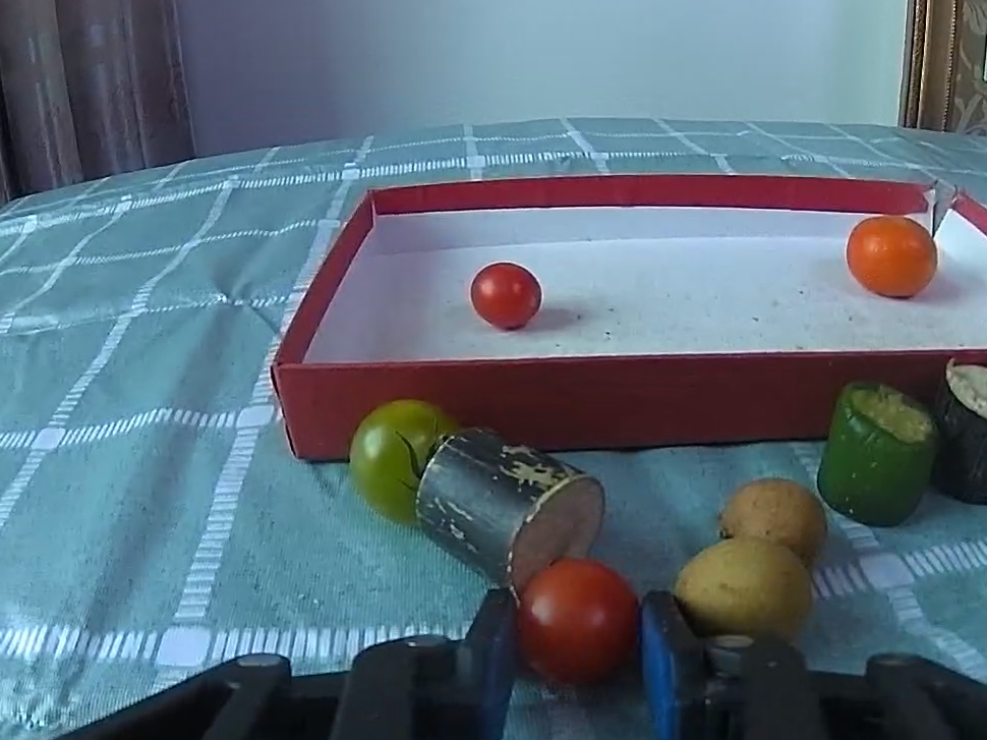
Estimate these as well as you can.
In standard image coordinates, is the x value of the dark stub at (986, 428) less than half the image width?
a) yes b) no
b)
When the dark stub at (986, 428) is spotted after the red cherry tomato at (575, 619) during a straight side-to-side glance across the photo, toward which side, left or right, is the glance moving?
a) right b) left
a)
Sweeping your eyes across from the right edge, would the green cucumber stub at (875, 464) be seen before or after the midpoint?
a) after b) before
b)
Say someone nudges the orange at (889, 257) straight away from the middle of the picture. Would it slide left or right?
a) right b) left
a)
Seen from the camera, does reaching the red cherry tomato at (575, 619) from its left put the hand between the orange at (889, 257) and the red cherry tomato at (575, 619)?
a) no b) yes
a)
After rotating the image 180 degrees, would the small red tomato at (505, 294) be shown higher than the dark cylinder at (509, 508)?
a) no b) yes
a)
